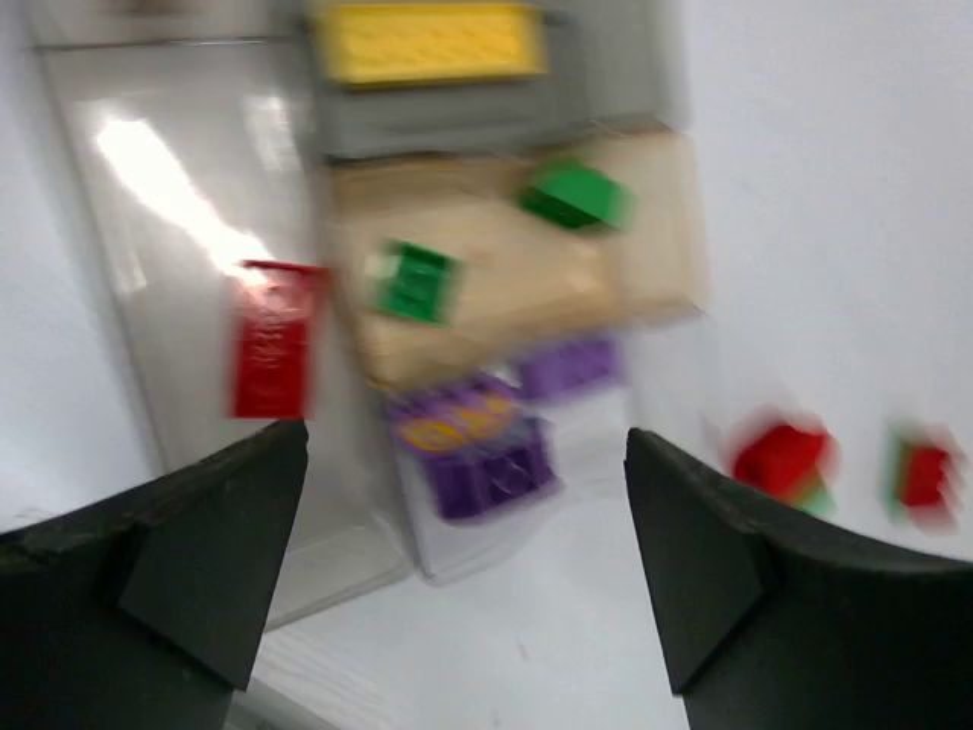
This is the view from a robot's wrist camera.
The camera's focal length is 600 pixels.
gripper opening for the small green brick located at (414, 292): 1.1 in
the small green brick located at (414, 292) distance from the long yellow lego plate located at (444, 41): 4.4 in
